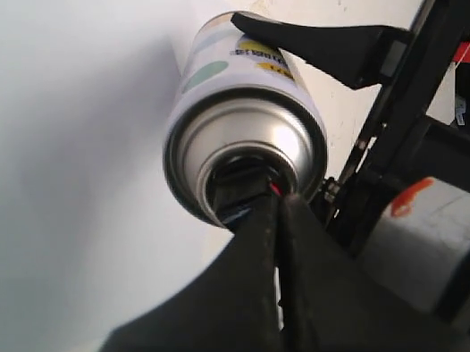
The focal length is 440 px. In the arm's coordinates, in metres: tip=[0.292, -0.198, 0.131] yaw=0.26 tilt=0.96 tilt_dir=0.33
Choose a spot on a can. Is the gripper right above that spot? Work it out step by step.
Can: at (248, 125)
Spot straight below the gripper: (14, 142)
Gap right in the image ≈ 0.016 m
Gap up in the image ≈ 0.026 m
Image right, in the arm's axes = (cos(yaw), sin(yaw)) = (cos(0.26), sin(0.26)) = (0.966, 0.257)
Image up, in the arm's axes = (-sin(yaw), cos(yaw)) = (-0.257, 0.966)
Move = gap right * image right + gap up * image up = 0.016 * (0.966, 0.257) + 0.026 * (-0.257, 0.966) = (0.009, 0.029) m
New position = tip + move = (0.292, -0.198) + (0.009, 0.029) = (0.301, -0.169) m
Length of the move = sqrt(0.009^2 + 0.029^2) = 0.030 m
Lined up (within 0.02 m)? 0.030 >= 0.02, so no
